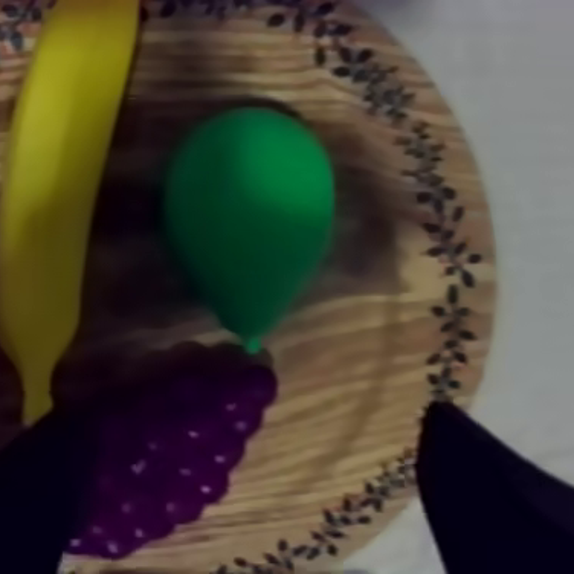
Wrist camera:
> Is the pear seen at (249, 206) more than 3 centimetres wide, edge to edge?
Yes
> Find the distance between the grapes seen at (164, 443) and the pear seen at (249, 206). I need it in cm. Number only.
9
